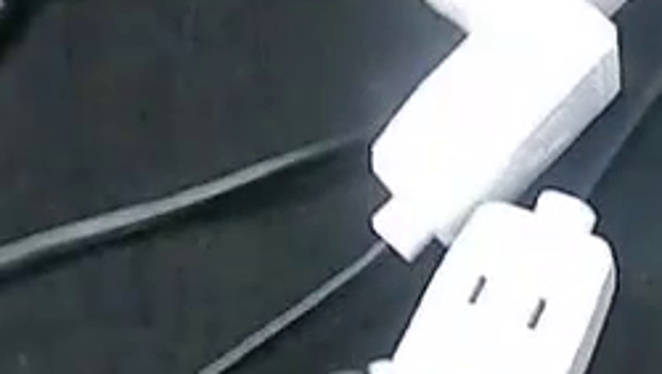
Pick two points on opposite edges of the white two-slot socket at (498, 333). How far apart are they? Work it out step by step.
Real span ≈ 3.2 cm
Edges: (421, 298), (583, 372)
Span in the image = sqrt((583 - 421)^2 + (372 - 298)^2) = 178 px
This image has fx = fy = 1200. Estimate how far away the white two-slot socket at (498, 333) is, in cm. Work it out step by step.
Depth = focal length * real span / span in the image = 1200 * 3.2 / 178 = 21.6 cm
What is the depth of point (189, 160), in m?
0.25
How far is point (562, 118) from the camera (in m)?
0.22
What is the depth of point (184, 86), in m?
0.25
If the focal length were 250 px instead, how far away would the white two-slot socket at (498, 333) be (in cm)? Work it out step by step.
Depth = focal length * real span / span in the image = 250 * 3.2 / 178 = 4.5 cm
